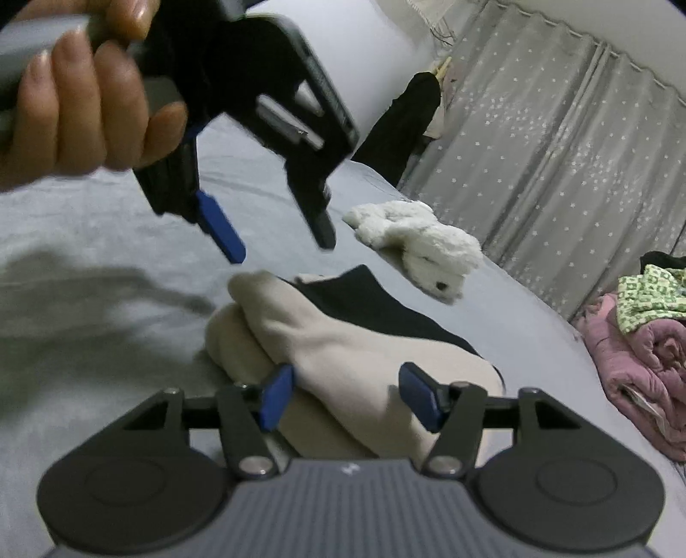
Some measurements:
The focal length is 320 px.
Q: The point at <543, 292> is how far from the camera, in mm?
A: About 2004 mm.
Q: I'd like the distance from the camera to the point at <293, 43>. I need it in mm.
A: I'd estimate 89 mm.
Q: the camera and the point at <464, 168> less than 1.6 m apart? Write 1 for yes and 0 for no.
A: 0
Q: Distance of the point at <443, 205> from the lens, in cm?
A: The depth is 233.3 cm.
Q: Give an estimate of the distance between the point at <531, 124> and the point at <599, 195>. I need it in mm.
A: 724 mm
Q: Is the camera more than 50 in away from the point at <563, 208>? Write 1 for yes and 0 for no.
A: 1
